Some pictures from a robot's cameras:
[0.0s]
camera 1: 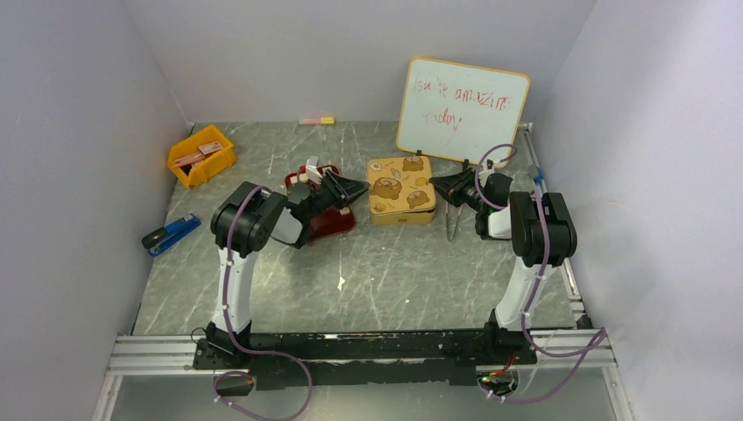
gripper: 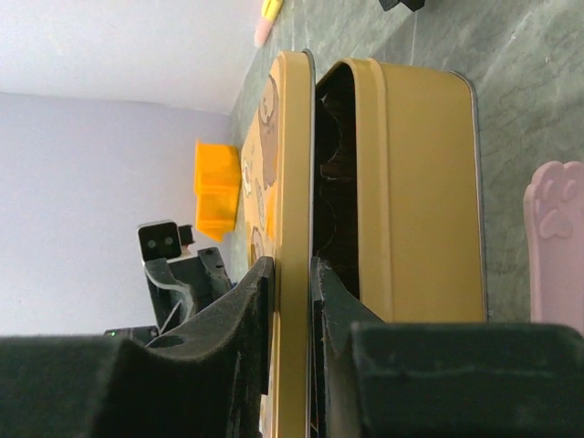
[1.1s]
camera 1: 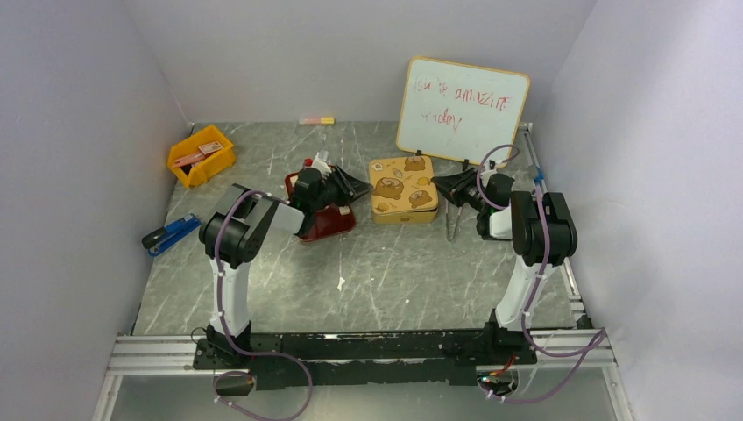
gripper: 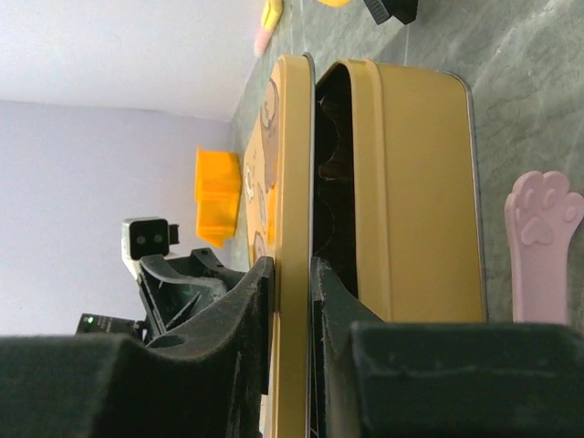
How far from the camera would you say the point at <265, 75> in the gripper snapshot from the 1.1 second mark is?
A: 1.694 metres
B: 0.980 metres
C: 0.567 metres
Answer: C: 0.567 metres
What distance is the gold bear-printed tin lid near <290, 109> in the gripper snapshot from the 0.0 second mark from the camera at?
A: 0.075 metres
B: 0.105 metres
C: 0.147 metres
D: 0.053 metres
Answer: C: 0.147 metres
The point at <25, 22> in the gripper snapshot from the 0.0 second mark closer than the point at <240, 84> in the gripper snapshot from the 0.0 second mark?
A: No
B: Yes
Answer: B: Yes
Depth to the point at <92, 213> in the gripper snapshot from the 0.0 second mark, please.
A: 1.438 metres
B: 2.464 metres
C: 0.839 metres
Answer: C: 0.839 metres
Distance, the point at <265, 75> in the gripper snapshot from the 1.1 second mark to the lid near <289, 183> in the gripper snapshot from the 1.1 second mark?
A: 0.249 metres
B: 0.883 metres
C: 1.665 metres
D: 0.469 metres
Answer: D: 0.469 metres
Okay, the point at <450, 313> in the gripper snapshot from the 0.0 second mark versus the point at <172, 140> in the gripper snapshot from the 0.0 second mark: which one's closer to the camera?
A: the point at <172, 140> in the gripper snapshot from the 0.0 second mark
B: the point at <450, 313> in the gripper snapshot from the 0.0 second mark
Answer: B: the point at <450, 313> in the gripper snapshot from the 0.0 second mark
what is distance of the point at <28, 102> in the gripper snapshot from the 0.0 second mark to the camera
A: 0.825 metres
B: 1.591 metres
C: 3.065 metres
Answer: A: 0.825 metres
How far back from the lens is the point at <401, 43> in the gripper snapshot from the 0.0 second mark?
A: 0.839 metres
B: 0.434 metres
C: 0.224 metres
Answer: C: 0.224 metres
